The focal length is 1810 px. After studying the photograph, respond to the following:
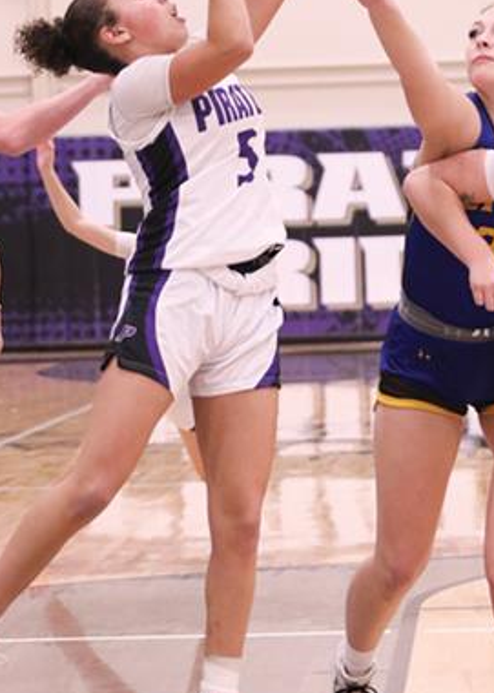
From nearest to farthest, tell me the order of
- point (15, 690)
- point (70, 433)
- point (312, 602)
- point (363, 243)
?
point (15, 690)
point (312, 602)
point (70, 433)
point (363, 243)

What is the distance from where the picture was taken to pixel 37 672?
5.77m

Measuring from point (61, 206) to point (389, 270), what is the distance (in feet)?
34.0

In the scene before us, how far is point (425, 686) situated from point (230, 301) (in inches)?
63.3

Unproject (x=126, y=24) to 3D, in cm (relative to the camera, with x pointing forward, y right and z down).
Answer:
(450, -30, -80)

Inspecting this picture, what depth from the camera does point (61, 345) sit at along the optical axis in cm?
1721

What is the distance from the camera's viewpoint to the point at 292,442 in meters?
10.8

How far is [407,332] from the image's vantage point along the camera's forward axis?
4.49 meters

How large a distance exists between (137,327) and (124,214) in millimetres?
12616

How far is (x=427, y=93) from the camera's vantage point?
4188 millimetres

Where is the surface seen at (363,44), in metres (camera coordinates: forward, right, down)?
(17.25, 1.12, -2.89)

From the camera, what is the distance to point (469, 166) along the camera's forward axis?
4.22m

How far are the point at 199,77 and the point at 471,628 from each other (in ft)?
8.42

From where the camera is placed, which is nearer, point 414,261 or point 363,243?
point 414,261

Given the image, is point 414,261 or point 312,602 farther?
point 312,602

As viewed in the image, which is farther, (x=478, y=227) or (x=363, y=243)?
(x=363, y=243)

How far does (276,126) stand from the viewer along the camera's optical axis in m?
17.3

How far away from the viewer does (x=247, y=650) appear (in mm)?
5958

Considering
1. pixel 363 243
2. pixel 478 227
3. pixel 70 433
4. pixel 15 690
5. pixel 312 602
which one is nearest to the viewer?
pixel 478 227

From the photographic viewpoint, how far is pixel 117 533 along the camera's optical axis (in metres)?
8.16

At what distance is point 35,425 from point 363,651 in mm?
7698

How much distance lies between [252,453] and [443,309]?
583 mm

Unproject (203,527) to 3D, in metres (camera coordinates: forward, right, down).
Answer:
(8.16, -0.20, 0.81)
